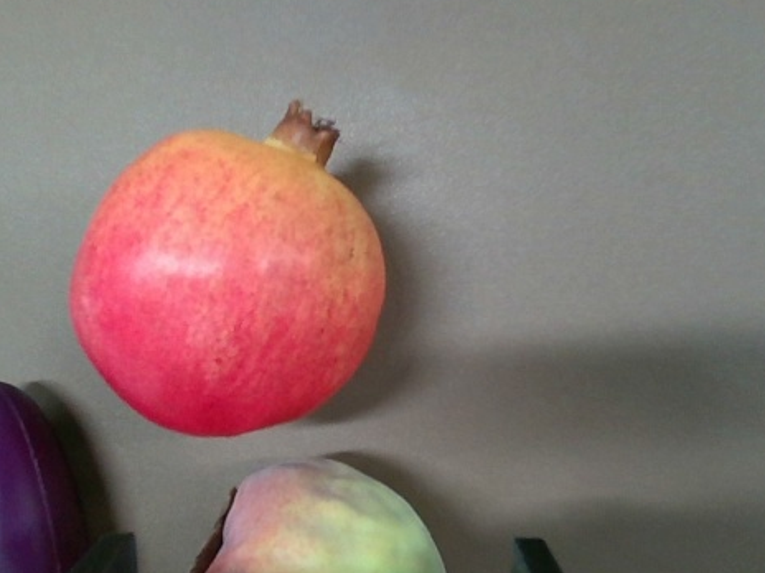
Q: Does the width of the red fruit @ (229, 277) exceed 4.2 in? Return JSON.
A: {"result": false}
